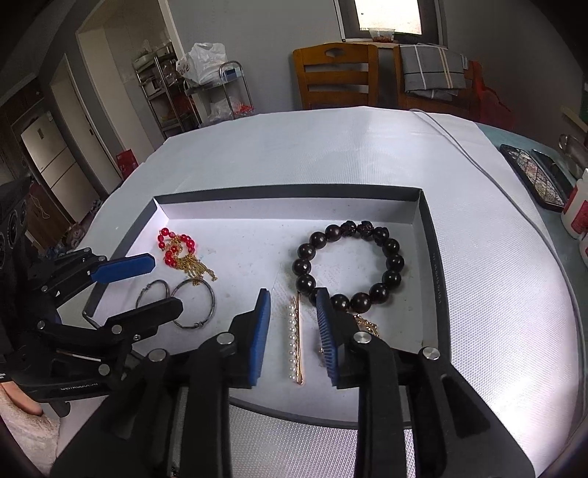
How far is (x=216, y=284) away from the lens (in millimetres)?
188

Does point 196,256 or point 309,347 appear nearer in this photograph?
point 309,347

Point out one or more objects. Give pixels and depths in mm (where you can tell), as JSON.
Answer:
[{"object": "white textured mat", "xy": [330, 146], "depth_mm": 307}, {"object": "shallow box lid", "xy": [434, 257], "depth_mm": 127}, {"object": "pearl hair clip", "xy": [294, 342], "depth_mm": 144}, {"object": "black bead bracelet", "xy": [347, 263]}, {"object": "shallow grey-rimmed white tray", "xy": [294, 191], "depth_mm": 196}]

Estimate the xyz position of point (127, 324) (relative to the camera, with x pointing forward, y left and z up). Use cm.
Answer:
(10.1, 9.7, -4.9)

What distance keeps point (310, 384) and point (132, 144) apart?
2.527 metres

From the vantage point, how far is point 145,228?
0.763ft

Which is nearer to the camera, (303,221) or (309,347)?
(309,347)

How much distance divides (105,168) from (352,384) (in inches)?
139.33

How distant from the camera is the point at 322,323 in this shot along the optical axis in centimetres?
9.9

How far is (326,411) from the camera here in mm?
110

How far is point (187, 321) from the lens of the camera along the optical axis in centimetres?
16.8

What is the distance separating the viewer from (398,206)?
0.178 m

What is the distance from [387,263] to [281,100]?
4.031ft

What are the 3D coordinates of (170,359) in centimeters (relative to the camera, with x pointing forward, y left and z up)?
(6.5, 4.3, -4.2)

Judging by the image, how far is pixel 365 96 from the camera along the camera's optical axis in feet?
2.786

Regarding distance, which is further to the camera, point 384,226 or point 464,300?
point 384,226

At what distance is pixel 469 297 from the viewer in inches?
5.25

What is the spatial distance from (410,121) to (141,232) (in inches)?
18.26
